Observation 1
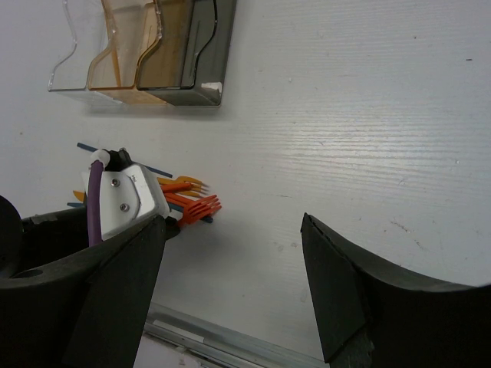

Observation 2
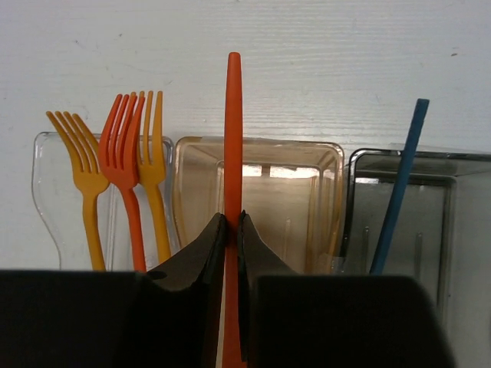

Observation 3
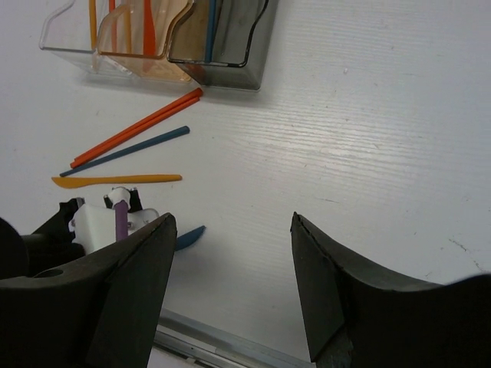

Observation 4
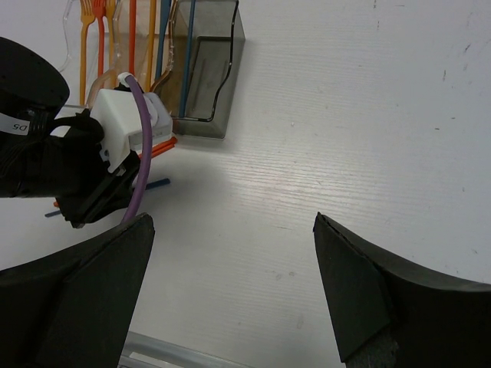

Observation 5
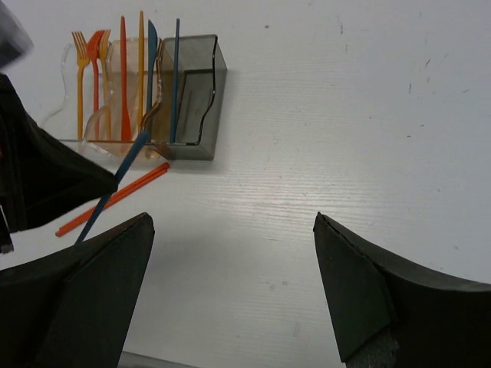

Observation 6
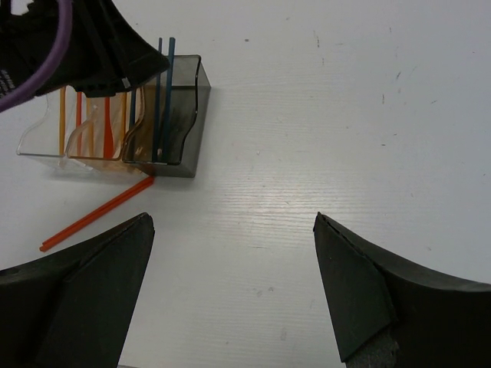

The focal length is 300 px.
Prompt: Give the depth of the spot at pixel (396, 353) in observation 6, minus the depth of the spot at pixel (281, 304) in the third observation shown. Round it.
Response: -22 cm

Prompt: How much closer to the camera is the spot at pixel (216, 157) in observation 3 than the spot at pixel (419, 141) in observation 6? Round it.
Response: 5 cm

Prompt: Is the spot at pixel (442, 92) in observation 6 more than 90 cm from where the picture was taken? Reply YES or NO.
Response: NO

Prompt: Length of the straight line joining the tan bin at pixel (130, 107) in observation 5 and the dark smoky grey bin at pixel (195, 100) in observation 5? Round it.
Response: ~10 cm

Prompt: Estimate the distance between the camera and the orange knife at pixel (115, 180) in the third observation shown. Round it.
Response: ~36 cm

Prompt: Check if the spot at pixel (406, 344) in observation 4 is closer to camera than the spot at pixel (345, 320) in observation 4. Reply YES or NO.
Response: YES

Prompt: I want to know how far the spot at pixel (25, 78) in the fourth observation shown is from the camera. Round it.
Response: ~18 cm

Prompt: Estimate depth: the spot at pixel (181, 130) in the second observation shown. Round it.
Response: ~21 cm

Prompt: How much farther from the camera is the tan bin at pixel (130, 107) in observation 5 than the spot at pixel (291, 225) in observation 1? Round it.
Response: 12 cm

